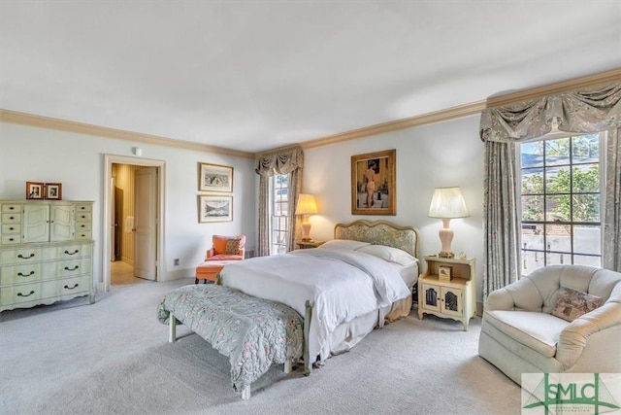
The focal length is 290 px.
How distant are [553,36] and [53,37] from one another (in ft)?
12.2

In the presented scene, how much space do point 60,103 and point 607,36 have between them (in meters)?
5.41

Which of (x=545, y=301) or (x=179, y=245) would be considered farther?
(x=179, y=245)

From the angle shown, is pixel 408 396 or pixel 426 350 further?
pixel 426 350

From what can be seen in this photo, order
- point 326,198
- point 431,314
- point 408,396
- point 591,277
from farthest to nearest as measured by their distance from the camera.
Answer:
point 326,198, point 431,314, point 591,277, point 408,396

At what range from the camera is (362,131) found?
4586mm

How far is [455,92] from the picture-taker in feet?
10.4

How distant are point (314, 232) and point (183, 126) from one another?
280cm

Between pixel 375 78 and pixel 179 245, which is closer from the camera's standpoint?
pixel 375 78

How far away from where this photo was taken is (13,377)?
225cm

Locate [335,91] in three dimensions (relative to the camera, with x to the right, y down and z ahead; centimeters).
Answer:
(27, -126, 317)

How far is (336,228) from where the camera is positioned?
4918 millimetres

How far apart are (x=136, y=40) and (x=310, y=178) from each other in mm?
3569

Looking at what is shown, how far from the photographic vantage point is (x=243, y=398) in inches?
79.5

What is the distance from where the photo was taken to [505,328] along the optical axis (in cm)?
230

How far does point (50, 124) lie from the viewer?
4.08m

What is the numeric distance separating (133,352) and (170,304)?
49cm

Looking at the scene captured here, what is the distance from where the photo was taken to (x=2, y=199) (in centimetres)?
363

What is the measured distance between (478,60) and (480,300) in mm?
2649

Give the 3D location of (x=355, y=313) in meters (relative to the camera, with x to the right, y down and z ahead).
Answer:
(0.42, 0.98, 2.70)

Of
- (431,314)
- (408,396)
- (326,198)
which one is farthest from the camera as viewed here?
(326,198)

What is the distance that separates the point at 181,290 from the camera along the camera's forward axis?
2867 mm

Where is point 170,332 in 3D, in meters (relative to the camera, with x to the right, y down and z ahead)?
(-1.37, 1.22, 2.83)
